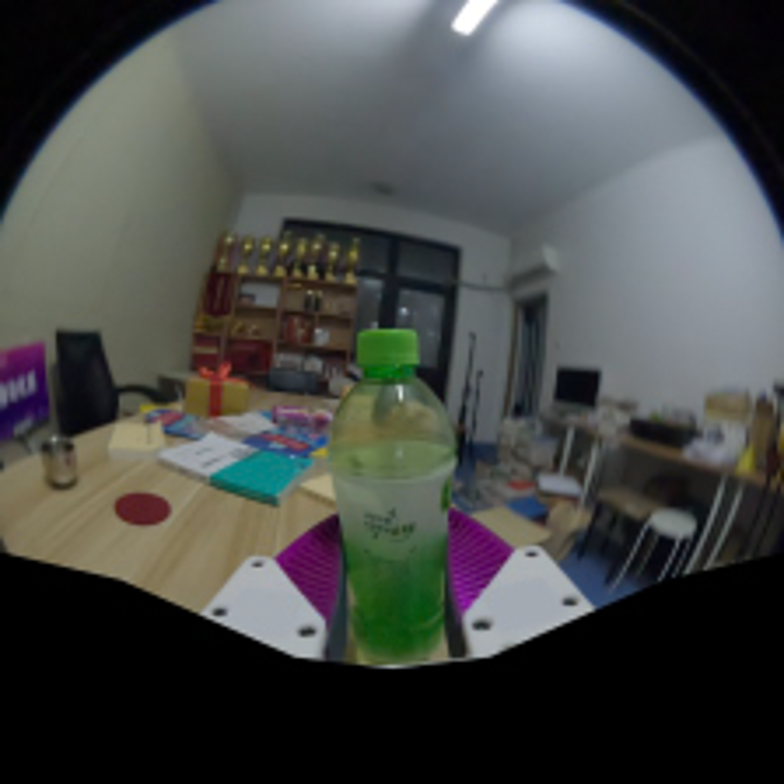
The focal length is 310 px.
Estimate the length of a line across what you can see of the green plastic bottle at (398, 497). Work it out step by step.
Real span ≈ 4.0 cm
Edges: (337, 497), (449, 497)
Span in pixels = 449 − 337 = 112 px
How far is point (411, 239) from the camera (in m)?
3.574
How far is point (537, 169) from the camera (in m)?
2.078
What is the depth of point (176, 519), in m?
0.283
